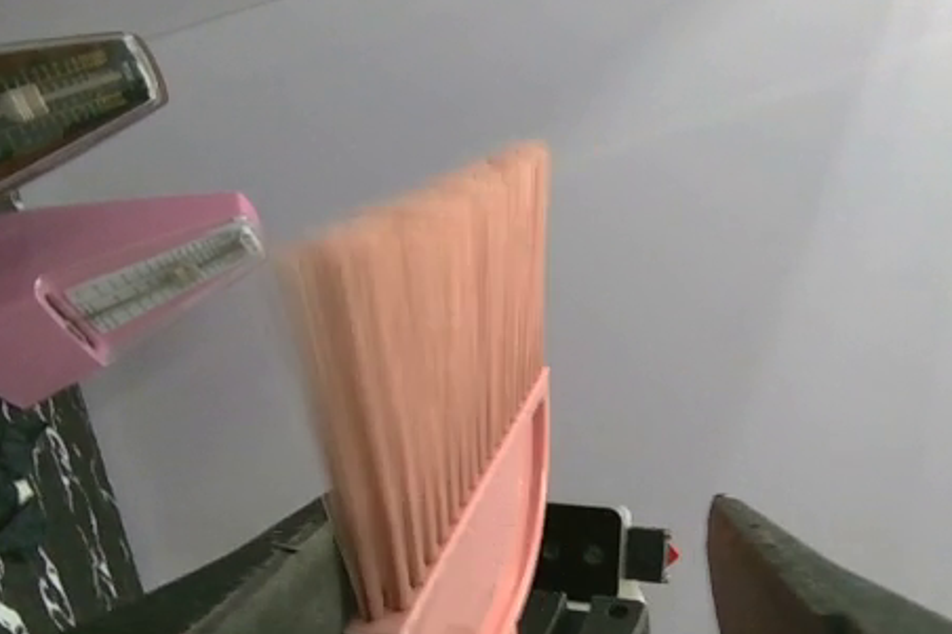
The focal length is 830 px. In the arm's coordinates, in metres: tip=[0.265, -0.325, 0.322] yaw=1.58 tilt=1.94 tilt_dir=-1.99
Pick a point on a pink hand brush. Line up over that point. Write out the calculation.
Pink hand brush: pixel (418, 298)
Where the gripper would land: (434, 556)
Gap right in the picture ≈ -0.037 m
Gap up in the picture ≈ -0.023 m (measured in the arm's xy plane; from this camera angle, the point appears above the landing spot)
Picture right, in the arm's axes = (cos(yaw), sin(yaw)) = (cos(1.58), sin(1.58)) = (-0.009, 1.000)
Picture up, in the arm's axes = (-sin(yaw), cos(yaw)) = (-1.000, -0.009)
Move = gap right × picture right + gap up × picture up = -0.037 × (-0.009, 1.000) + (-0.023) × (-1.000, -0.009) = (0.023, -0.037) m
Goal = tip + move = (0.265, -0.325) + (0.023, -0.037) = (0.288, -0.362) m
Length of the move = √(0.023² + (-0.037)²) = 0.044 m
Lined up to begin with (within 0.02 m)? 0.044 ≥ 0.02, so no
